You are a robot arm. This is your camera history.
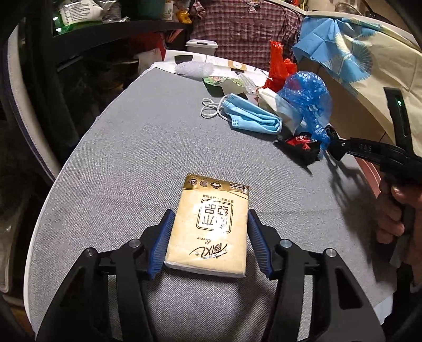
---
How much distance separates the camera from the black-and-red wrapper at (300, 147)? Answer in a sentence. Seen from the camera, the black-and-red wrapper at (300, 147) lies at a depth of 0.193m.
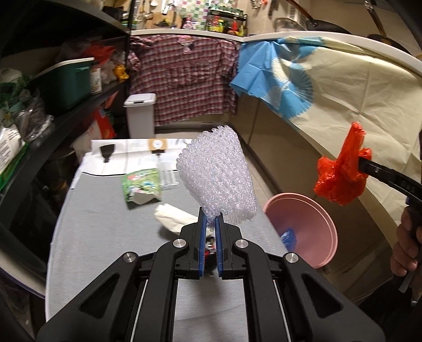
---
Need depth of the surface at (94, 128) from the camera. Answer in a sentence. Looking through the camera, the surface at (94, 128) is about 0.556m away.
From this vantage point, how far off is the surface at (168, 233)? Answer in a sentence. From where the picture was taken, the surface at (168, 233) is about 0.275m away.
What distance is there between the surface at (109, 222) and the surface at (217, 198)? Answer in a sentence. The 3D distance between the surface at (109, 222) and the surface at (217, 198) comes to 0.267m.
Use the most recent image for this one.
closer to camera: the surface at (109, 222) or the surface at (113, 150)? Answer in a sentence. Of the two, the surface at (109, 222) and the surface at (113, 150), the one nearest the camera is the surface at (109, 222).
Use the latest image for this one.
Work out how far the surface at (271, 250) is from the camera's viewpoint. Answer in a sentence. The distance from the camera to the surface at (271, 250) is 0.259m.
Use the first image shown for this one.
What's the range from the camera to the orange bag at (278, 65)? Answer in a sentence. In camera coordinates, the orange bag at (278, 65) has a depth of 0.207m.
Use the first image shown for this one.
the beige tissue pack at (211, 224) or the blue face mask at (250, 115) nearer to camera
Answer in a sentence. Measured from the camera, the closer of the beige tissue pack at (211, 224) and the blue face mask at (250, 115) is the beige tissue pack.
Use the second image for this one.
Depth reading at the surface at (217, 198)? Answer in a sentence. The surface at (217, 198) has a depth from the camera of 0.110m.
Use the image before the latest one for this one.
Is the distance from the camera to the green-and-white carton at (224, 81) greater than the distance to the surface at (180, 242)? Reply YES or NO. YES
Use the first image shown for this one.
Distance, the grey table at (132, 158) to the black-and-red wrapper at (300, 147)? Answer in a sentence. The vector from the grey table at (132, 158) to the black-and-red wrapper at (300, 147) has a length of 0.208m.
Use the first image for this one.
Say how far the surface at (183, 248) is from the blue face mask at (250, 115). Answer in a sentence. The estimated distance from the blue face mask at (250, 115) to the surface at (183, 248) is 0.195m.
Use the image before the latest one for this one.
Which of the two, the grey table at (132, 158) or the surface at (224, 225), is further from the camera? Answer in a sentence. Ranking the grey table at (132, 158) and the surface at (224, 225) by depth, the farther comes out as the grey table at (132, 158).
